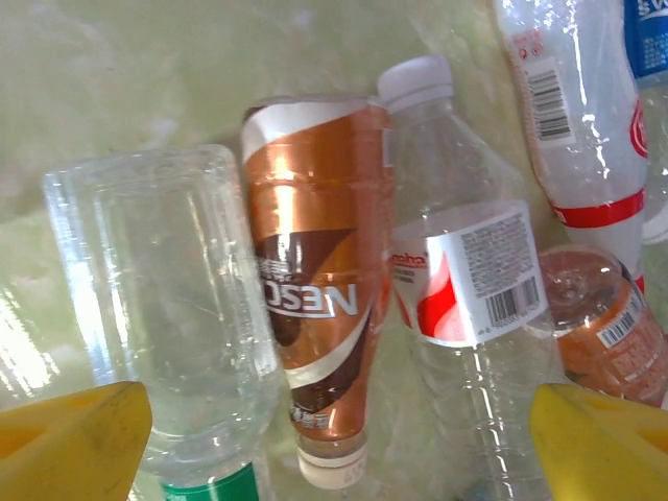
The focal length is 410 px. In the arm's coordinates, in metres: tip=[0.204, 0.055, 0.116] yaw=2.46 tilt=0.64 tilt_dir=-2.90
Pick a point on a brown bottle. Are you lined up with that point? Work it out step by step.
Brown bottle: pixel (317, 282)
Going straight down, the gripper lands at: (269, 325)
Error right in the image ≈ 0.013 m
Error up in the image ≈ 0.018 m
Image right, in the arm's axes = (cos(yaw), sin(yaw)) = (cos(2.46), sin(2.46)) = (-0.777, 0.630)
Image up, in the arm's axes = (-sin(yaw), cos(yaw)) = (-0.630, -0.777)
Move = error right · image right + error up · image up = 0.013 · (-0.777, 0.630) + 0.018 · (-0.630, -0.777) = (-0.021, -0.006) m
Target = tip + move = (0.204, 0.055) + (-0.021, -0.006) = (0.183, 0.049) m
Distance to move = √((-0.021)² + (-0.006)²) = 0.022 m
Lined up (within 0.02 m)? 0.022 ≥ 0.02, so no
